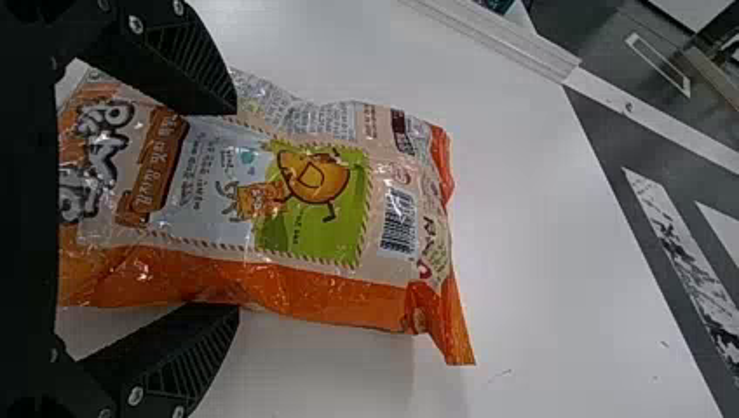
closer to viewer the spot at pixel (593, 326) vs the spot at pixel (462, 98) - the spot at pixel (593, 326)
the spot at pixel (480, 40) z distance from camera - 560 mm
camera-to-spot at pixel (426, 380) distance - 214 mm
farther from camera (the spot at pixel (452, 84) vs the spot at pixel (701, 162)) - the spot at pixel (701, 162)
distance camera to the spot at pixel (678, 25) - 7115 mm
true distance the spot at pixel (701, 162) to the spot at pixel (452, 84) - 4010 mm
